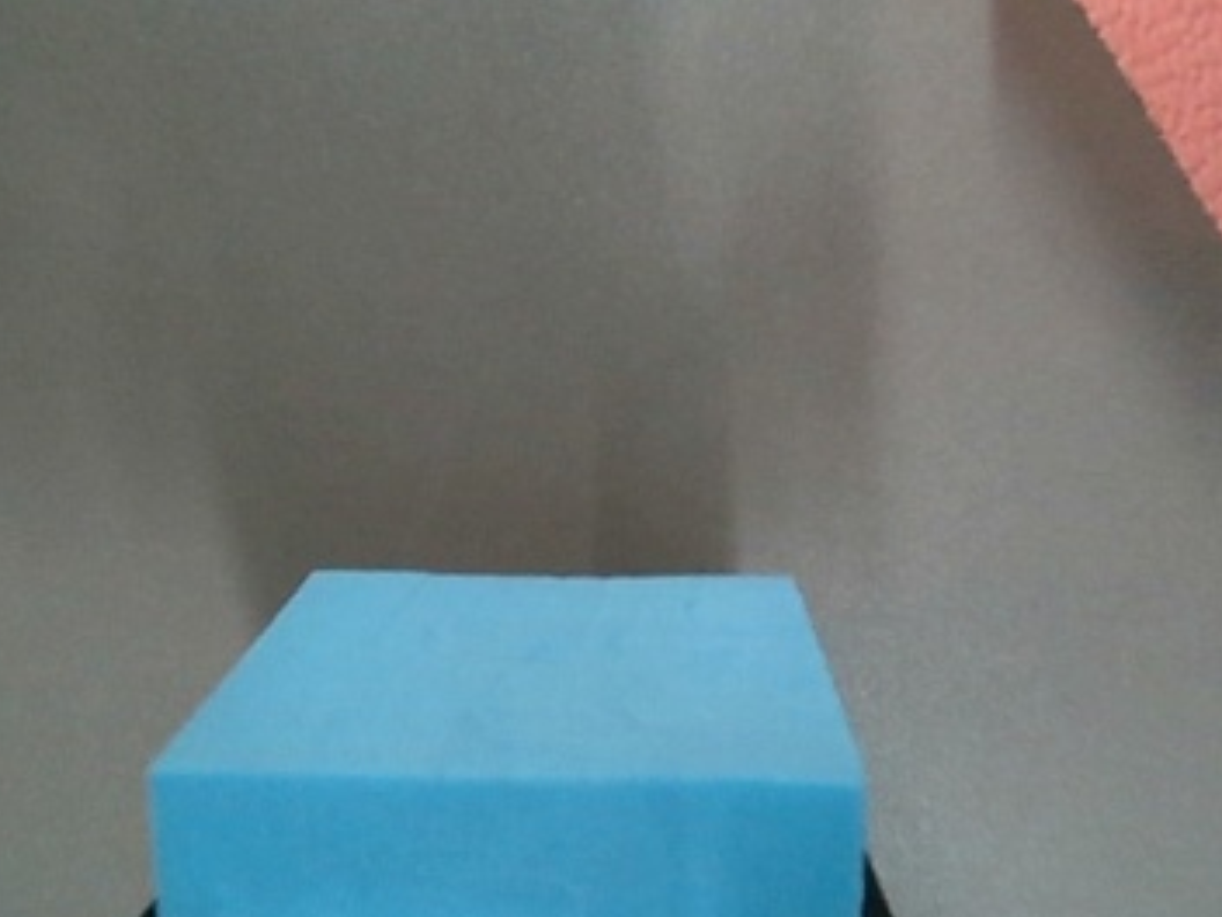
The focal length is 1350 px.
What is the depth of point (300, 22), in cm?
18.7
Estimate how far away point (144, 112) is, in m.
0.189
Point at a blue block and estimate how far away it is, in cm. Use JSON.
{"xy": [515, 838], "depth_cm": 10.6}
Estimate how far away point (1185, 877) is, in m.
0.206
